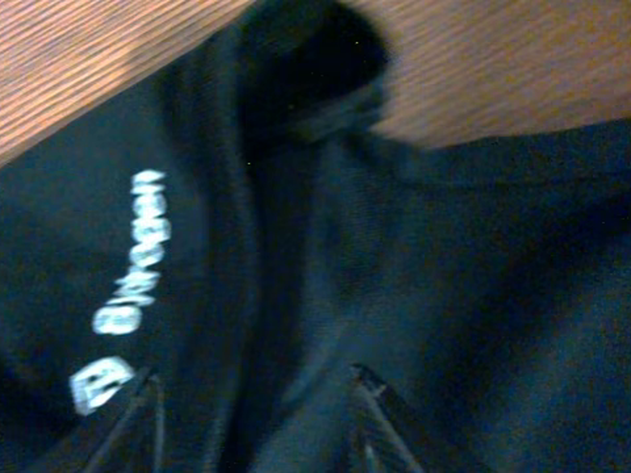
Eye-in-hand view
1. Calculate the end-effector-frame translation, excluding approach, that aligns the gripper with the black fabric seen at <459, 267>.
Move 6.4 cm to the right and 0.4 cm up to align with the black fabric seen at <459, 267>.
2. What depth does the camera see the black fabric seen at <459, 267> at?
13.5 cm or so.
